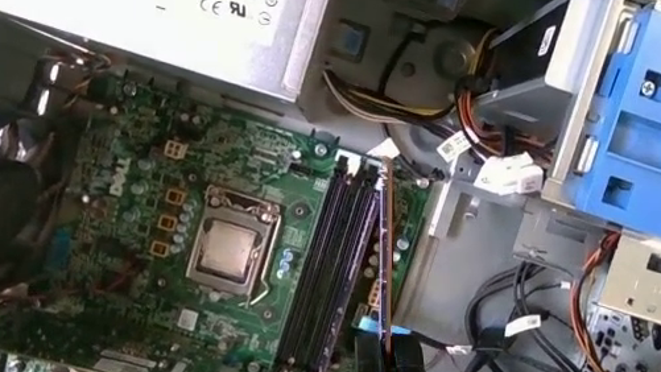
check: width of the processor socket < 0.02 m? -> No
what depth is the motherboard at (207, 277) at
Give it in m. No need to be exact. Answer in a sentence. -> From where the picture was taken, the motherboard at (207, 277) is about 0.35 m away.
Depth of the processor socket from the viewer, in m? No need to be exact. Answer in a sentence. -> The processor socket has a depth from the camera of 0.35 m.
